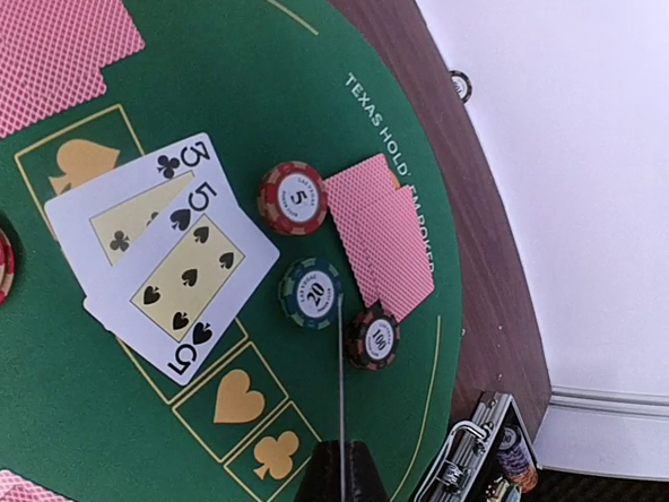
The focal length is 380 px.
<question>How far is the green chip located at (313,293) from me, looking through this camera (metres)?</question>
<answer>About 0.210 metres</answer>
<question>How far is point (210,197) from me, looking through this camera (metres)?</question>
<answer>About 0.182 metres</answer>
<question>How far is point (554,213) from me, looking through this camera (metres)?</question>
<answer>About 0.415 metres</answer>
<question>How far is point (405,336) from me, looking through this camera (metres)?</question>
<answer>About 0.277 metres</answer>
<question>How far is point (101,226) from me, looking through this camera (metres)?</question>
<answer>About 0.146 metres</answer>
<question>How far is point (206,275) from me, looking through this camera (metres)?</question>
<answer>About 0.179 metres</answer>
